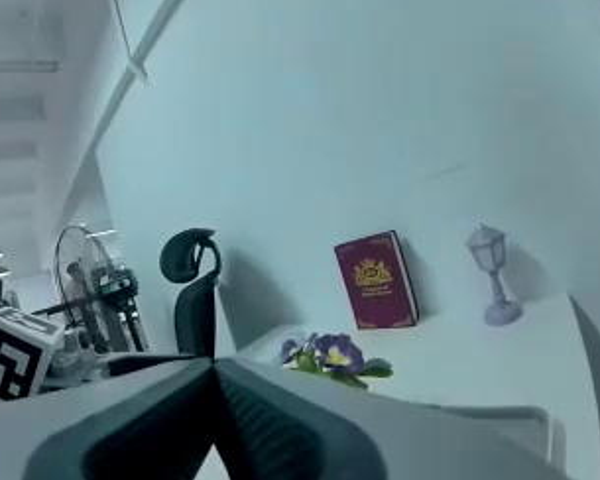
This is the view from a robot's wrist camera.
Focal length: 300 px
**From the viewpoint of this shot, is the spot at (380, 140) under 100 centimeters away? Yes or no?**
yes

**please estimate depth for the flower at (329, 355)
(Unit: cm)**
35.5 centimeters

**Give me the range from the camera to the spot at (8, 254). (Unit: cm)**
370.5 centimeters

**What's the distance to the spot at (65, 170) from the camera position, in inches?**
86.6 inches

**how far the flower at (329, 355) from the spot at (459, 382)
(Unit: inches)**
9.2 inches

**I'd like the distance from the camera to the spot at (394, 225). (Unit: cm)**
71.4 centimeters

